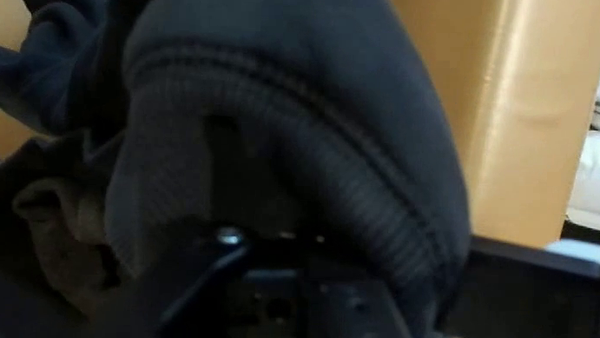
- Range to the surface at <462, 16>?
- 58.2 centimetres.
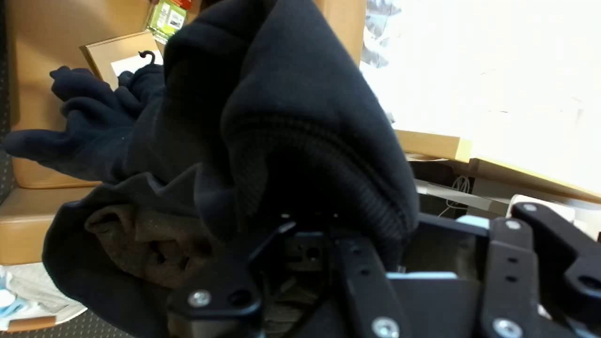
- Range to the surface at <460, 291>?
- 8.2 centimetres.
